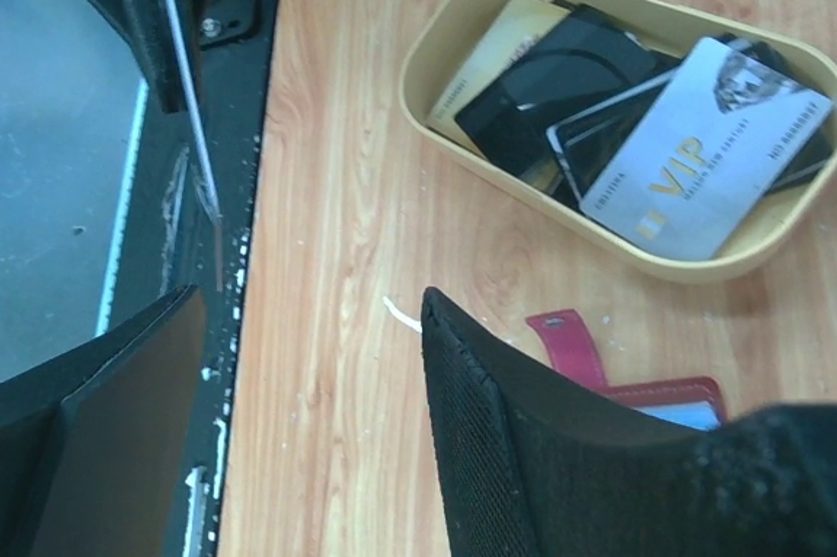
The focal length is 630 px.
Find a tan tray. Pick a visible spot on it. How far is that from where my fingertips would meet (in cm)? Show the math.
Where the fingertips would meet: pixel (305, 303), depth ≈ 14.9 cm
Tan tray: pixel (668, 23), depth ≈ 27.5 cm
Forward = object depth − fingertip depth = 27.5 − 14.9 = 12.6 cm
Right of the fingertips ≈ 15.6 cm
Down from the fingertips ≈ -10.7 cm
Total distance = √(forward² + right² + down²) = √(12.6² + 15.6² + (-10.7)²) = 22.7 cm
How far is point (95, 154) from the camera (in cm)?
51.9
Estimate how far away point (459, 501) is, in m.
0.099
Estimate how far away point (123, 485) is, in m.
0.094
